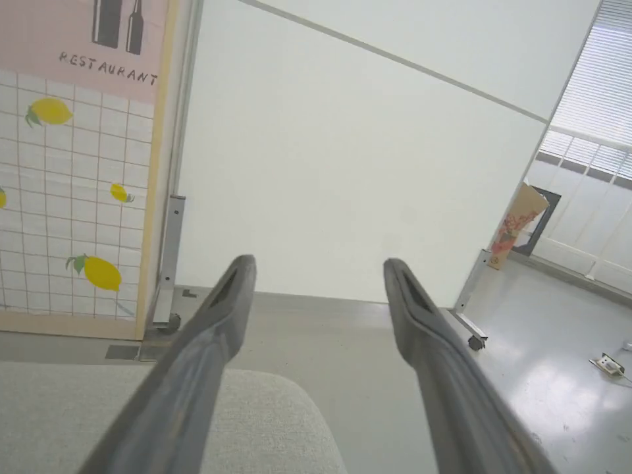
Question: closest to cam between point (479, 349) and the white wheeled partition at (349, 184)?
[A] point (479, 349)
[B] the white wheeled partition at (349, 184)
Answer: [B]

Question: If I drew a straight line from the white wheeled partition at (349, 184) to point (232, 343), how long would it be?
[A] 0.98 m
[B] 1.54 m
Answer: [A]

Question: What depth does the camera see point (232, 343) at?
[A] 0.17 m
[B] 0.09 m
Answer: [B]

